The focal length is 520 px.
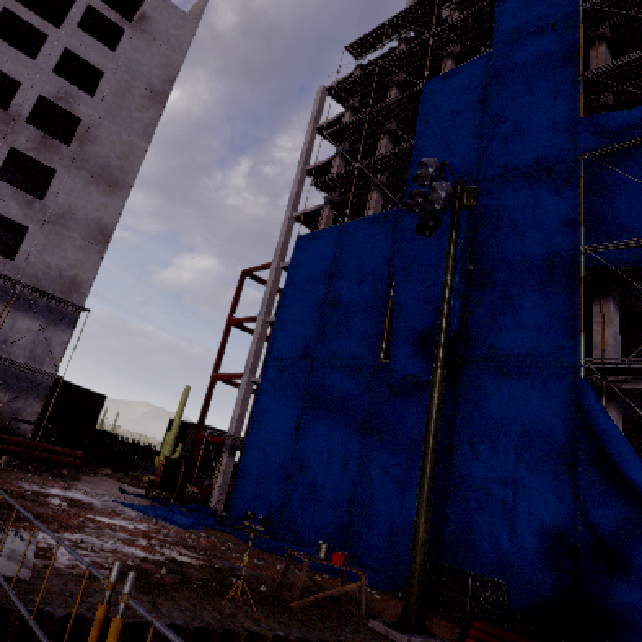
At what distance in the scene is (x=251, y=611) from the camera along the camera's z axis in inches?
403

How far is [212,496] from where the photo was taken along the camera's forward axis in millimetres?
31179

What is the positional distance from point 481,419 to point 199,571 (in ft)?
37.2

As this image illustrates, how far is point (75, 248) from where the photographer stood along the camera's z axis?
29.5 m

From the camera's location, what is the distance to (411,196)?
54.0 ft

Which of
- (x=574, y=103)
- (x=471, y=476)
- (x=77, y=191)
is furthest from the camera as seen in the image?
(x=77, y=191)

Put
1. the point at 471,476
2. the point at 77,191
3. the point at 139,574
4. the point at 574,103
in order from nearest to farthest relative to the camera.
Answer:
the point at 139,574 < the point at 471,476 < the point at 574,103 < the point at 77,191

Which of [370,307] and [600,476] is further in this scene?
[370,307]

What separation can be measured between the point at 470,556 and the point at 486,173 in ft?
48.5

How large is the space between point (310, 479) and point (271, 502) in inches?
102

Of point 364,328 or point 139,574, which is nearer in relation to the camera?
point 139,574

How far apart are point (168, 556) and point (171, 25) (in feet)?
118

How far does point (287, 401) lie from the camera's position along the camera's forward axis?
2705 centimetres

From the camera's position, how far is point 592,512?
16.6 meters

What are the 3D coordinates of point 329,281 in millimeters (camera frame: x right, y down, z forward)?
(331, -2287, 28072)

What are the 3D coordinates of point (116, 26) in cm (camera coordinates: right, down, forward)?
(-1448, -2090, 3280)

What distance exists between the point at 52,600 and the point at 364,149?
3179 cm

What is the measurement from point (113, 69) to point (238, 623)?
110ft

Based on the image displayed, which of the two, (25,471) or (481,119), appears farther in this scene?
(481,119)

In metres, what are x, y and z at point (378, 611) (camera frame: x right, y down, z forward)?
(1.24, 6.91, 14.27)

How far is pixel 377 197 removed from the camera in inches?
1212

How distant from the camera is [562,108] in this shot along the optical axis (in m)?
21.7

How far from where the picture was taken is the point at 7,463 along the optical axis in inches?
834
